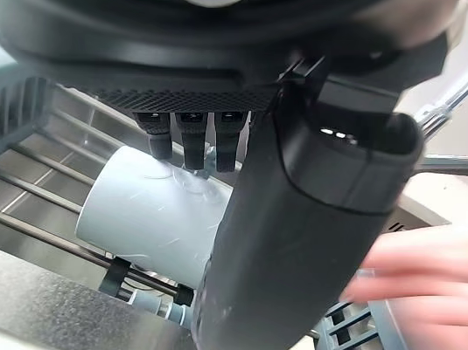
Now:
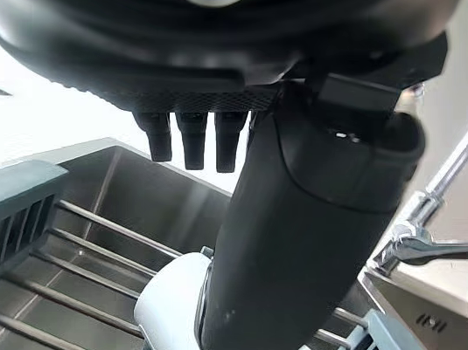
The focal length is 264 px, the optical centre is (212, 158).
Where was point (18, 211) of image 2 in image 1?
[13, 85]
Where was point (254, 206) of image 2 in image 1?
on the gripper
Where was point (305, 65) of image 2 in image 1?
on the gripper
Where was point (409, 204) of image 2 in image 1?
hidden
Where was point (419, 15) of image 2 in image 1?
on the gripper
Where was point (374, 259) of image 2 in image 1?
hidden
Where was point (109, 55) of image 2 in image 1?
on the gripper
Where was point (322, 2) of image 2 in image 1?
on the gripper
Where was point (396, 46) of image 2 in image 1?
on the gripper
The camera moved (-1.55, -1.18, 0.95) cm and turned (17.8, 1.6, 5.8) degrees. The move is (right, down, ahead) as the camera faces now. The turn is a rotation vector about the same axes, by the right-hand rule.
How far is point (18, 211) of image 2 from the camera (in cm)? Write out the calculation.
In image 1: (13, 85)
Lens distortion: small
With the camera's turn undone = (13, 85) rotated by (-17.8, -1.6, -5.8) degrees = (4, 189)
Shift in y = 189 - 211 = -22 px
Pixels from centre = 189 - 158 = 31 px
Depth = (focal length * move down - pixels from centre * move ahead) / shift = (264 * (-1.18) - 31 * 0.95) / (-22) = (-311.52 - 29.45) / (-22) = -340.97 / (-22) = 15.5 cm
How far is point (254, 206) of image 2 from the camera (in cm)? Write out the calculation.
In image 1: it moves with the camera, so can't triangulate
Depth by eye ~ 6.4 cm
